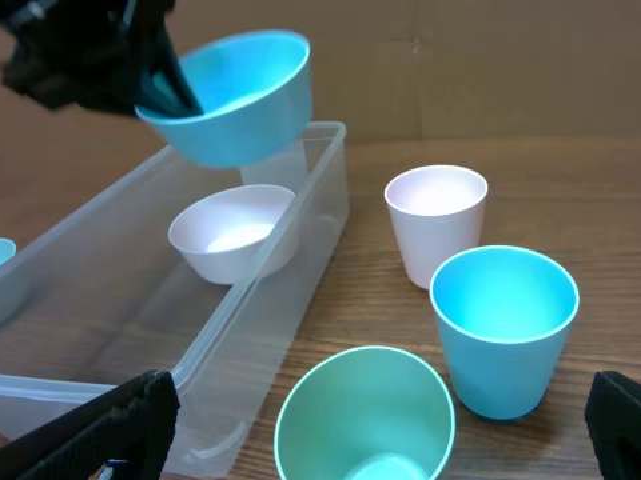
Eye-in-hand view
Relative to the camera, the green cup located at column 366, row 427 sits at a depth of 9.1 inches.
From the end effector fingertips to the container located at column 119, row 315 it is 14.2 inches.
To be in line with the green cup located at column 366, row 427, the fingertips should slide 0.2 inches to the left.
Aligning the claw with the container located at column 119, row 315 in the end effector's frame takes 8.8 inches to the left and 5.7 inches down.
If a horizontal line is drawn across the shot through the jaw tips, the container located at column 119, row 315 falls above it.
